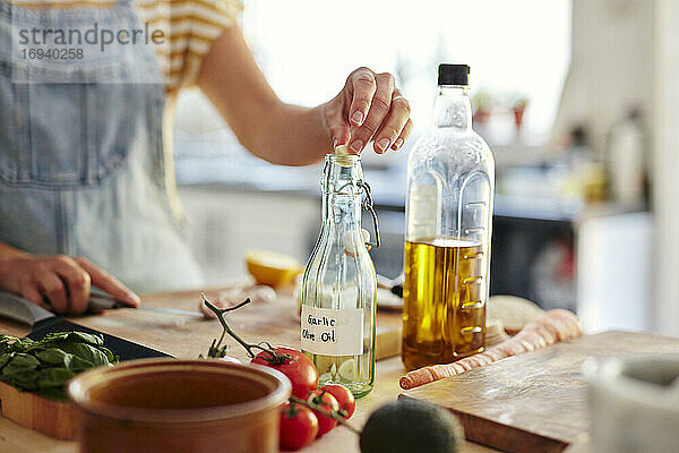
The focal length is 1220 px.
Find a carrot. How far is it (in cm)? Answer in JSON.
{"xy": [509, 348], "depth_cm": 112.4}
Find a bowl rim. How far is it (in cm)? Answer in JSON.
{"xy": [178, 415], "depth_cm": 79.3}
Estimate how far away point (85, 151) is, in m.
1.473
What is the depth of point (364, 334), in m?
1.046
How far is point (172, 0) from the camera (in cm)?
150.2
